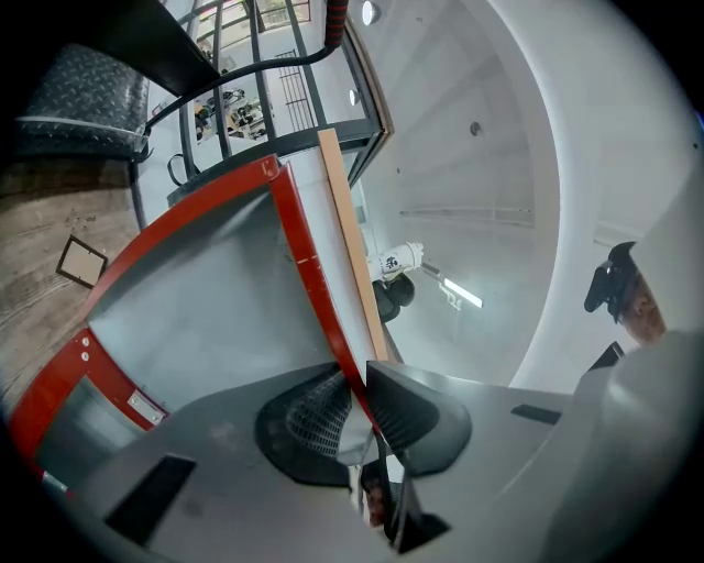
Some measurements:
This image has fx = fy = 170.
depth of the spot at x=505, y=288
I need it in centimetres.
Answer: roughly 243.1 cm
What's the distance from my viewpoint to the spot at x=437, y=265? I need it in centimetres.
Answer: roughly 444.6 cm
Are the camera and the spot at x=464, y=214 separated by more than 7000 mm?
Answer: no
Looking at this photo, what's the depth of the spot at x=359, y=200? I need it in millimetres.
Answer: roughly 6231 mm
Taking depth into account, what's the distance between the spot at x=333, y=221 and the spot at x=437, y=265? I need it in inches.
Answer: roughly 189.7 in
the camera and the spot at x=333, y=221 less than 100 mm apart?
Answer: no
